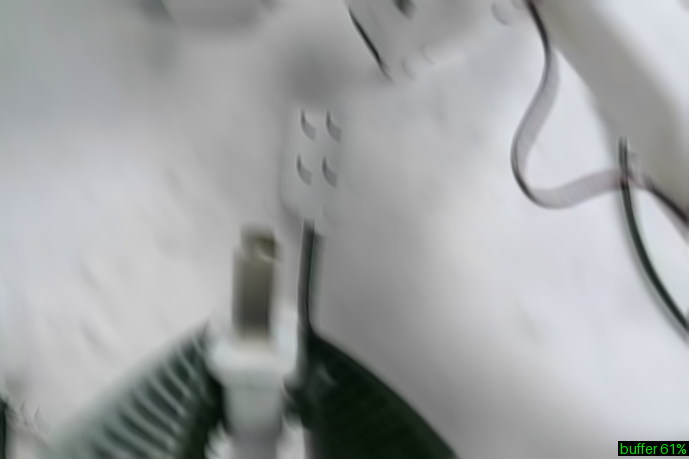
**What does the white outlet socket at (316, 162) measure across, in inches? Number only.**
1.1

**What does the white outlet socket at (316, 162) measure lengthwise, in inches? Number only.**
2.2

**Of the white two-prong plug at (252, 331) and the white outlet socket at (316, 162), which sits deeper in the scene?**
white outlet socket

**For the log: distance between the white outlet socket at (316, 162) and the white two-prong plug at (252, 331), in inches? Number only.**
7.6

